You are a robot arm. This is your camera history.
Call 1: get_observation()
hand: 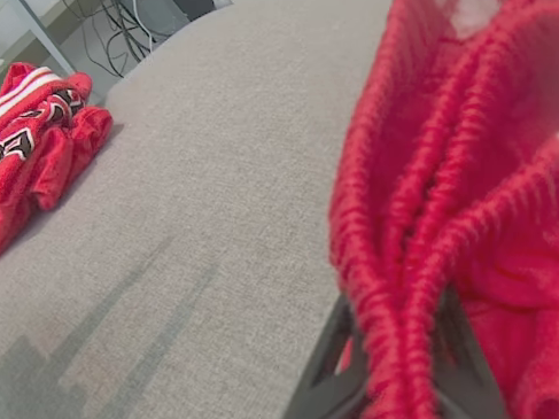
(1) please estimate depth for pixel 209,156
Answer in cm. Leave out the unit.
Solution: 33.6
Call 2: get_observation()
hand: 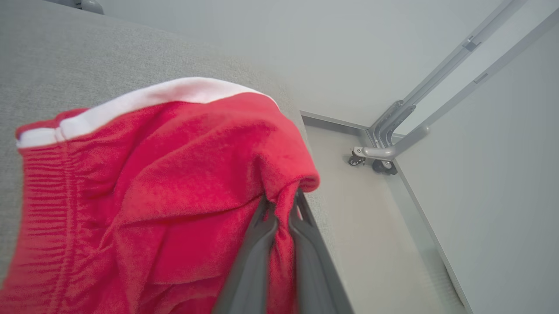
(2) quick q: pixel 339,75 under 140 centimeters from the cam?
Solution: Yep.
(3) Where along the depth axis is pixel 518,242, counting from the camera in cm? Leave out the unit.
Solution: 47.1
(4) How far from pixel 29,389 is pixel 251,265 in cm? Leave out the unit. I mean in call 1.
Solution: 13.4
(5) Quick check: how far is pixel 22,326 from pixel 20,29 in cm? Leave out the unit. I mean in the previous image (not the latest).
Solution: 281.2
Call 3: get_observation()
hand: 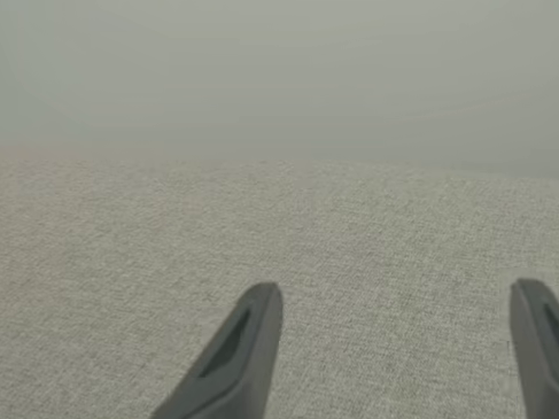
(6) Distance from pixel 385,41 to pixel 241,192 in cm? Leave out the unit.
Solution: 32.4
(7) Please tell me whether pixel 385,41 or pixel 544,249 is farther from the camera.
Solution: pixel 385,41
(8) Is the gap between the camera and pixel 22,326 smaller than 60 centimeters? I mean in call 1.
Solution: Yep.
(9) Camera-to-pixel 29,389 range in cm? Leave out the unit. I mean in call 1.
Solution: 29.3
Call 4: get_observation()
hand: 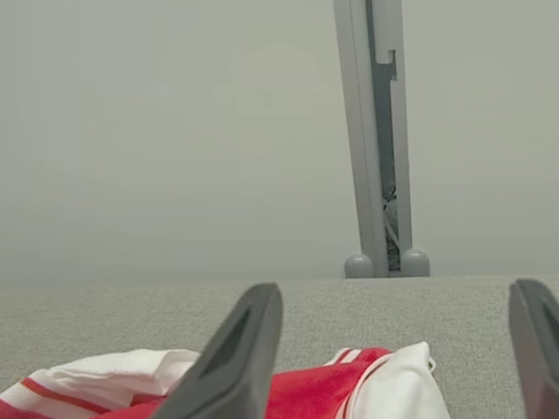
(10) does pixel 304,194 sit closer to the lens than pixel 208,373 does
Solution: Nope.
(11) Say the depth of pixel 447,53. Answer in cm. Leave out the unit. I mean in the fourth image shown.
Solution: 64.0
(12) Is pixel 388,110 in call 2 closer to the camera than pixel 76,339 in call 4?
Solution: Nope.
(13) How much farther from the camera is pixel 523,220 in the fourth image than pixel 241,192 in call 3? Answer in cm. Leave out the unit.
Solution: 35.3
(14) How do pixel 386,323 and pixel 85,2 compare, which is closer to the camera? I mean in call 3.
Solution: pixel 386,323
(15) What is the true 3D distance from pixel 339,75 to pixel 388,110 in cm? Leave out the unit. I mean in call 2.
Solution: 29.2
